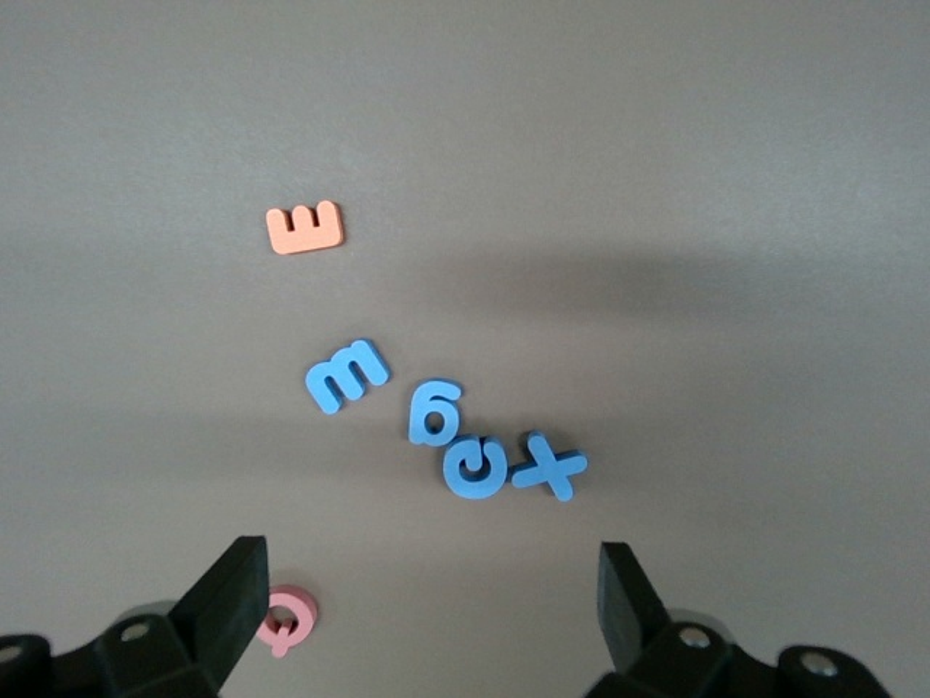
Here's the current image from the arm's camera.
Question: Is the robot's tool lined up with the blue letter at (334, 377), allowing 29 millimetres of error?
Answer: No

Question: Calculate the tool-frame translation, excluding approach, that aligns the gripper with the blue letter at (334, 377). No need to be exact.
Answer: 5 centimetres left / 4 centimetres up

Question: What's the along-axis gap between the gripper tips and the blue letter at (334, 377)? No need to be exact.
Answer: 11 centimetres

